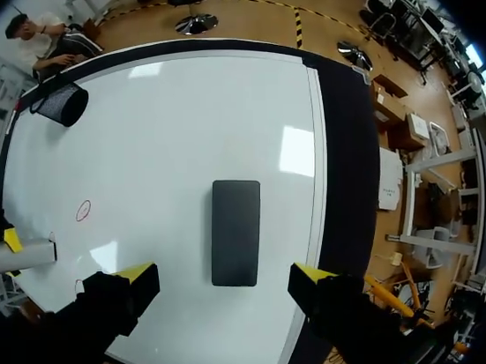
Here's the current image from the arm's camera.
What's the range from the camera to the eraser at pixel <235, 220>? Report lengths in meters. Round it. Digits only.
0.18
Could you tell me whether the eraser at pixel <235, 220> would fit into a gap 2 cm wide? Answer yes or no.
No.
